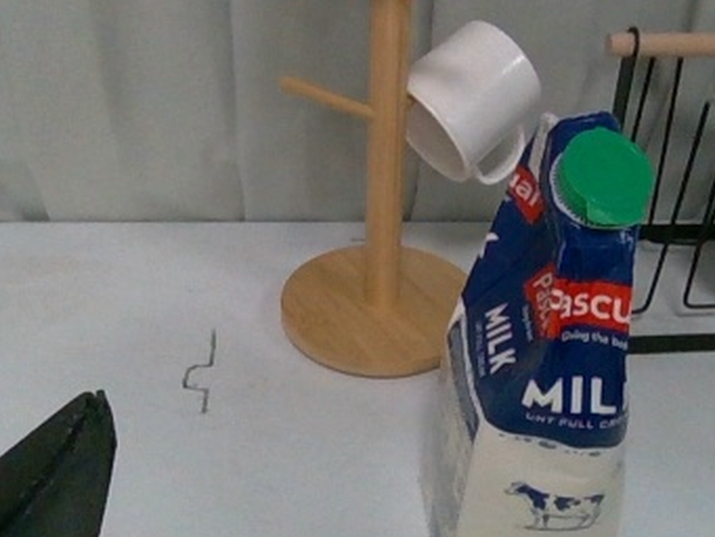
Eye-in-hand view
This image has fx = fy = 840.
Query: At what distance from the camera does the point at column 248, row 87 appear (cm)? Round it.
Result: 54
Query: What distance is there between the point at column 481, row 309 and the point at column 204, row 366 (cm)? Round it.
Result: 21
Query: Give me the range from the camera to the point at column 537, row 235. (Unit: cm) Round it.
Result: 32
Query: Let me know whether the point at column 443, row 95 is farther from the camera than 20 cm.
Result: Yep
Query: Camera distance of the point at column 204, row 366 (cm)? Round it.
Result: 50
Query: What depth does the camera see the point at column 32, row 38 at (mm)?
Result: 511
